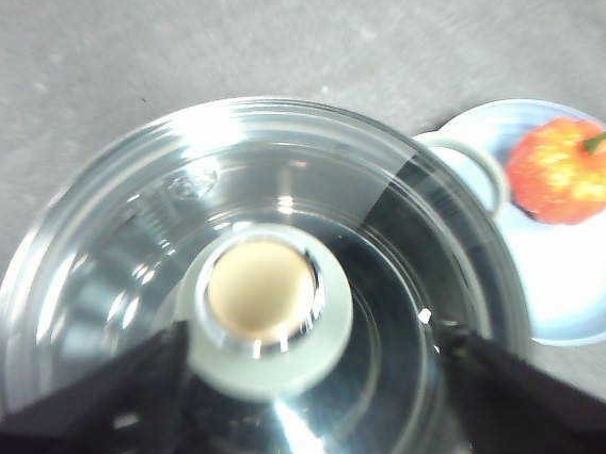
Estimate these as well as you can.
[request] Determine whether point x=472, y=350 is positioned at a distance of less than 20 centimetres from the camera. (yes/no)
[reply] yes
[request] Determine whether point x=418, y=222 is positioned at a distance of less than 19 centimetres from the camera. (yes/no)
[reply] no
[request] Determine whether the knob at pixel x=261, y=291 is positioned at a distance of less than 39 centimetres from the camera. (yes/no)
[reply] yes
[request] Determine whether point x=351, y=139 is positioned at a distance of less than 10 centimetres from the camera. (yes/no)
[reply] no
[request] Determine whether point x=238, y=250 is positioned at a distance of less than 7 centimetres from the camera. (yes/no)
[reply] no
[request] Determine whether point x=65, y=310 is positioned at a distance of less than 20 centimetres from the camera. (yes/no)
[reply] no
